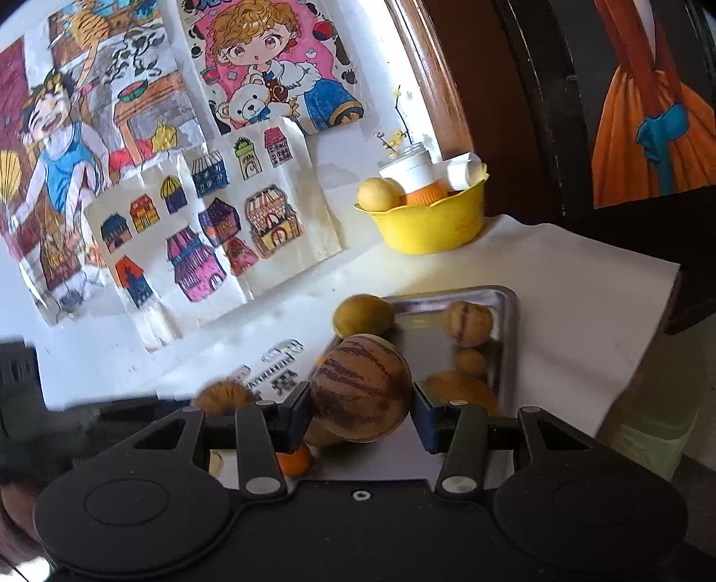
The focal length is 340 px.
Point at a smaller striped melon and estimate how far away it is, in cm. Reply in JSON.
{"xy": [361, 388], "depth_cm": 11.8}
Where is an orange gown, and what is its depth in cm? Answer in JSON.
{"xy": [620, 124], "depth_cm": 51.2}
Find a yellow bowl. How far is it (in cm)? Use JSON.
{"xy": [446, 225], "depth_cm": 45.1}
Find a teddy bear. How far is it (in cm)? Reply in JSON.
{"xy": [249, 104], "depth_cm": 43.2}
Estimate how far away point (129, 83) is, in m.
0.319
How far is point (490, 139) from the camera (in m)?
0.513
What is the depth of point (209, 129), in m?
0.415
